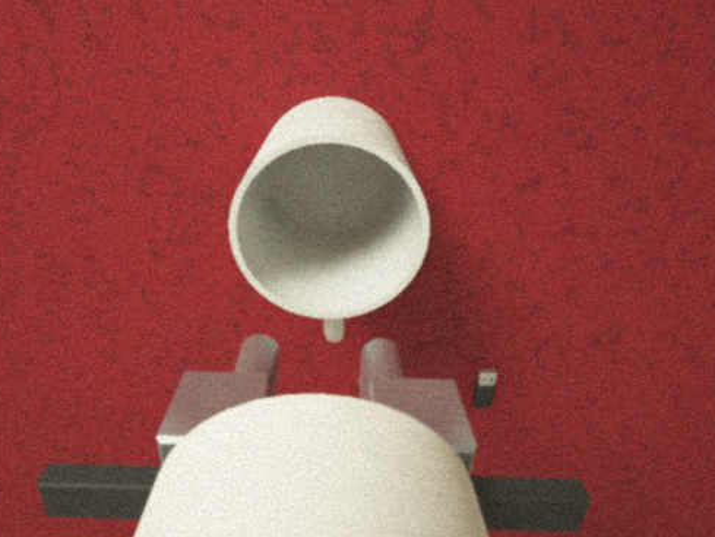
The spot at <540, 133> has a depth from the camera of 28 cm.
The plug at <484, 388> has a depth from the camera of 36 cm.
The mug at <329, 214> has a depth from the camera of 29 cm.
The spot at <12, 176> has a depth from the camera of 28 cm.
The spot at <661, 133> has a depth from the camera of 28 cm.
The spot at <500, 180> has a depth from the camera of 29 cm.
